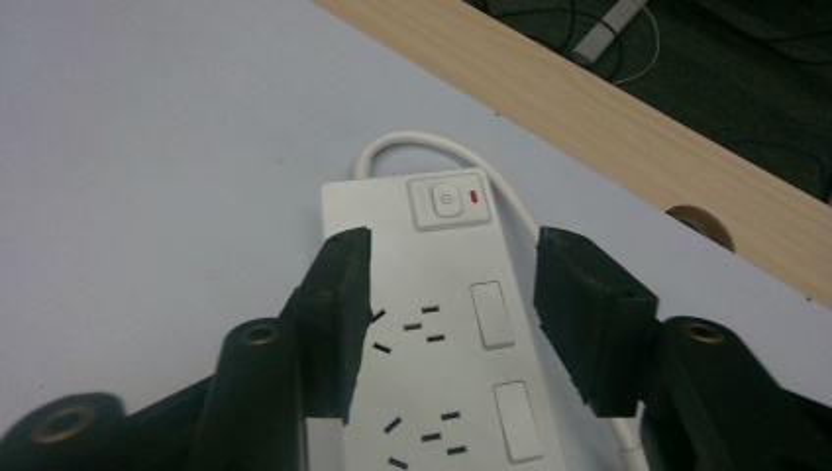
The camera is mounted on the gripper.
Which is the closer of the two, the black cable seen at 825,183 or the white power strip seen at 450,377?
The white power strip.
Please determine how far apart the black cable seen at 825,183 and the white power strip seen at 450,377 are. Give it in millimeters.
1397 mm.
